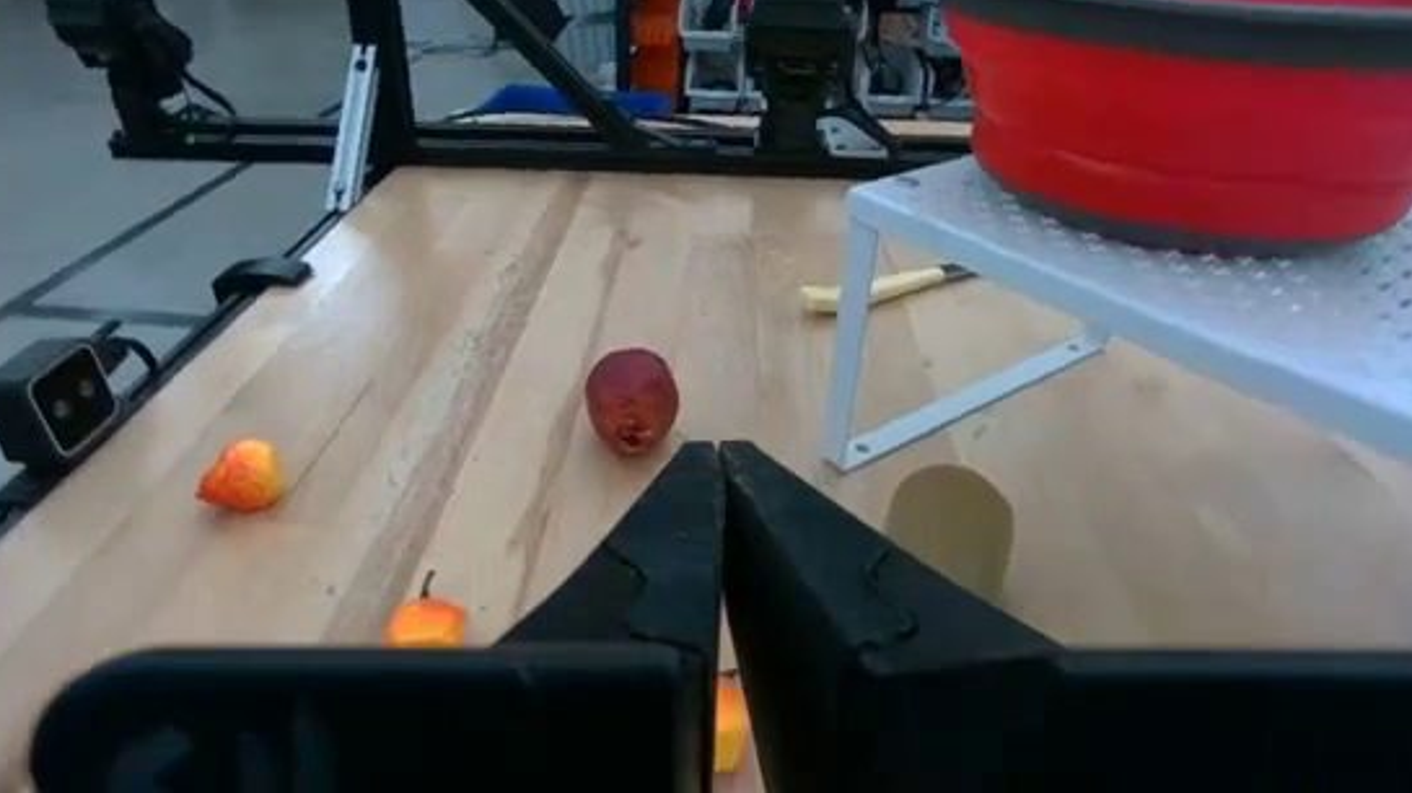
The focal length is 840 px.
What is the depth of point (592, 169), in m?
0.754
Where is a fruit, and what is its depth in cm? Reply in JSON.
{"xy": [633, 402], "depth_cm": 38.5}
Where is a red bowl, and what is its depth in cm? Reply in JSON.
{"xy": [1213, 76], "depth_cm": 22.3}
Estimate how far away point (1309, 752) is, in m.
0.035
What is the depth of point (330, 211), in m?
0.673
